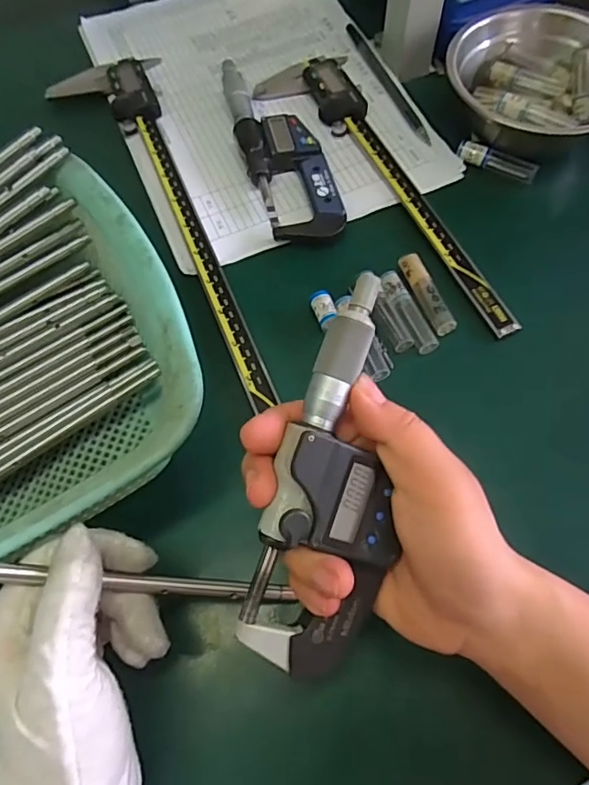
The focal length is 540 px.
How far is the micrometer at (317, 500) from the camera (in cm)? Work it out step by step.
Opposite edges: (378, 278), (284, 671)
Real size parallel to the image plane ≈ 15.7 cm
Size in pixels = √((378 - 284)² + (671 - 278)²) = 404 px
Depth = focal length · real size / size in pixels = 540 · 15.7 / 404 = 21.0 cm
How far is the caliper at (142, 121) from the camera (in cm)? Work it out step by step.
Opposite edges: (66, 78), (276, 401)
Real size parallel to the image plane ≈ 26.8 cm
Size in pixels = √((276 - 66)² + (401 - 78)²) = 385 px
Depth = focal length · real size / size in pixels = 540 · 26.8 / 385 = 37.6 cm
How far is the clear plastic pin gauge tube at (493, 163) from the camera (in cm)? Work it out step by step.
Opposite edges: (457, 149), (536, 173)
Real size parallel to the image plane ≈ 6.0 cm
Size in pixels = √((536 - 457)² + (173 - 149)²) = 83 px
Depth = focal length · real size / size in pixels = 540 · 6.0 / 83 = 39.0 cm
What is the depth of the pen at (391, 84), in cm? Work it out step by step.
Opposite edges: (347, 24), (430, 144)
Real size parallel to the image plane ≈ 11.5 cm
Size in pixels = √((430 - 347)² + (144 - 24)²) = 146 px
Depth = focal length · real size / size in pixels = 540 · 11.5 / 146 = 42.5 cm
